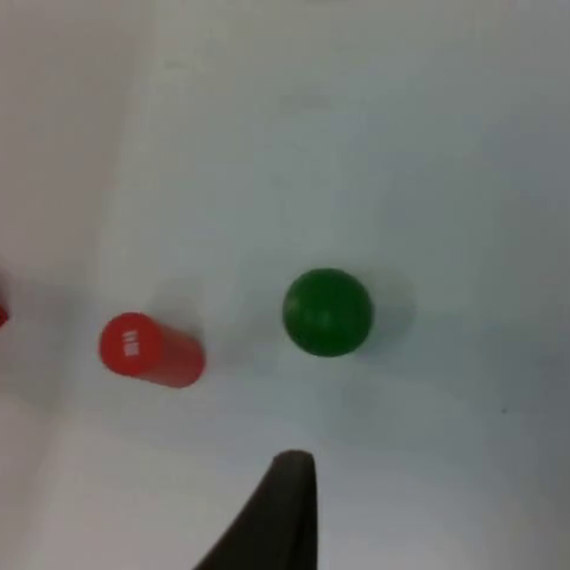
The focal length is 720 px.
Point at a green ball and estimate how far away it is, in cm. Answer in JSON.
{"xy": [327, 312], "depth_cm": 33.5}
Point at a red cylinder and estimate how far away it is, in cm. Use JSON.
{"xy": [150, 350], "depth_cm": 32.0}
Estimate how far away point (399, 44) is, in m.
0.405
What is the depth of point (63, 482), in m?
0.372
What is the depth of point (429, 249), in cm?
37.5
